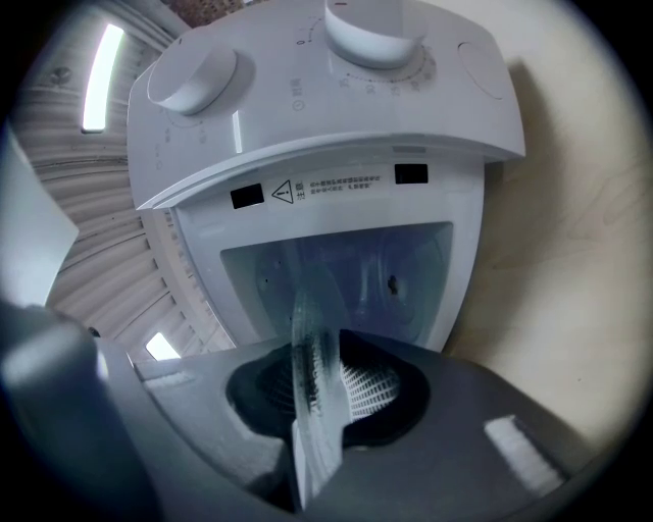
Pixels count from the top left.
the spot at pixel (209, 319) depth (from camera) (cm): 151
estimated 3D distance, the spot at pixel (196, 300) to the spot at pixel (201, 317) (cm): 21
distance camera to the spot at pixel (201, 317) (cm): 138
